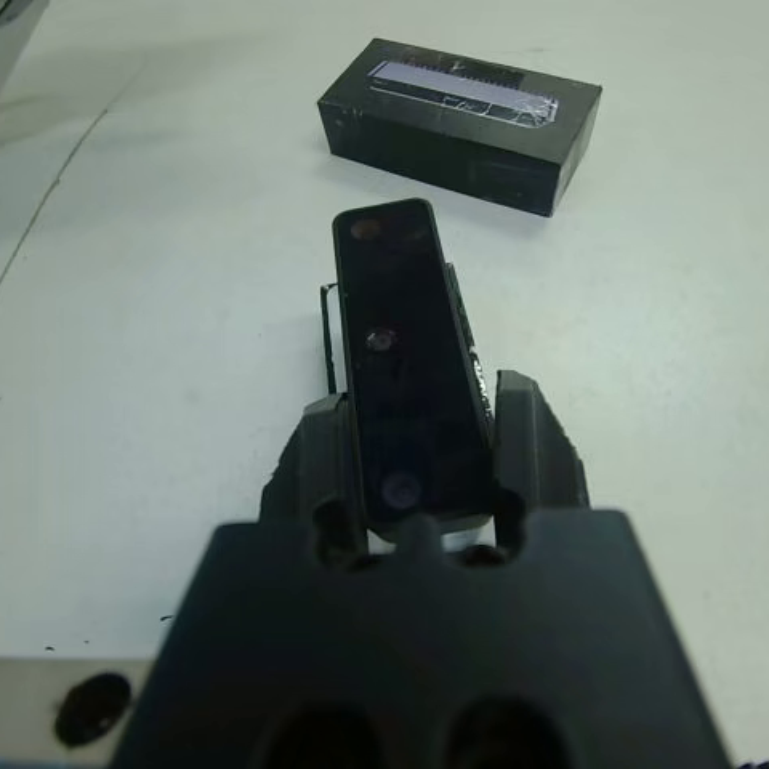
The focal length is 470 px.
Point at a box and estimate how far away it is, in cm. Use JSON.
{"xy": [491, 132], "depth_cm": 19.7}
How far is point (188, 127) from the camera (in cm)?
24.5
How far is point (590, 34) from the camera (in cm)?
26.9
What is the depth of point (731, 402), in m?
0.17
